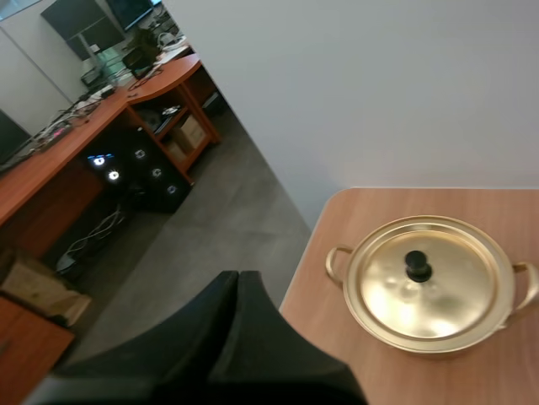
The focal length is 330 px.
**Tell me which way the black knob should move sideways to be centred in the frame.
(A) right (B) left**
B

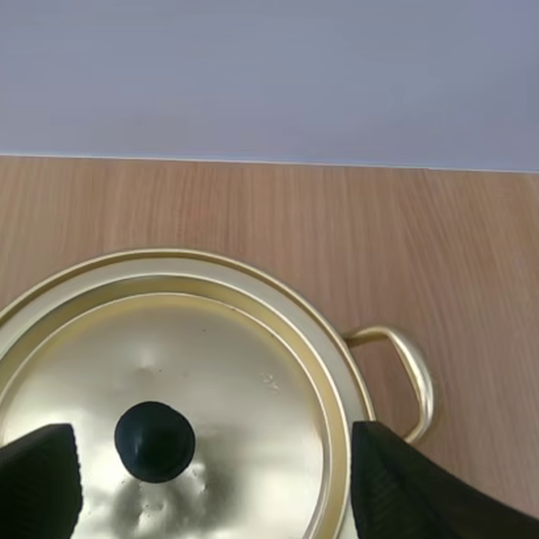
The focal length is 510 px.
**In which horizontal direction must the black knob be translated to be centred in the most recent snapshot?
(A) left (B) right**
B

